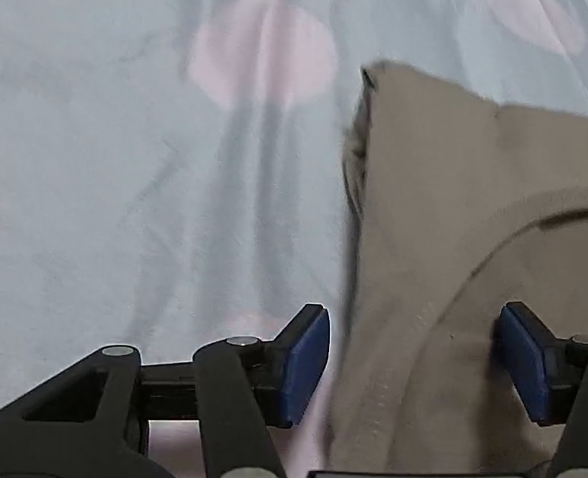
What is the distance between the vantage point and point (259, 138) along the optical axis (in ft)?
0.689

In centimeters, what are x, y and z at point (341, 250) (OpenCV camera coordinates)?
(1.6, 0.4, 19.0)

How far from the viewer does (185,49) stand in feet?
0.751

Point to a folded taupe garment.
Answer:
(567, 191)

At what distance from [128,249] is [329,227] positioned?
6.8 cm

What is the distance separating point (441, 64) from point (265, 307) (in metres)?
0.154

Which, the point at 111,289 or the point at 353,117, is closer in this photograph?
the point at 111,289

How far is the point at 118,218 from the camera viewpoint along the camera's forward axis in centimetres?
18.7

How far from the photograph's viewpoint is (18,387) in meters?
0.154

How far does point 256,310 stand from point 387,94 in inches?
3.18

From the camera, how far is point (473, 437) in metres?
0.139

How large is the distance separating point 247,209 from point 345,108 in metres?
0.061

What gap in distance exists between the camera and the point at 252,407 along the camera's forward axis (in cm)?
8.4

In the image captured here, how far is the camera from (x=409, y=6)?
0.279 metres

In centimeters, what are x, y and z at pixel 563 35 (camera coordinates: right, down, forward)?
(16.1, -12.4, 30.3)

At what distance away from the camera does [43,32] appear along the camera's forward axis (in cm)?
21.9

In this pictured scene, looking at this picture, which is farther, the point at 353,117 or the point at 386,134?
the point at 353,117
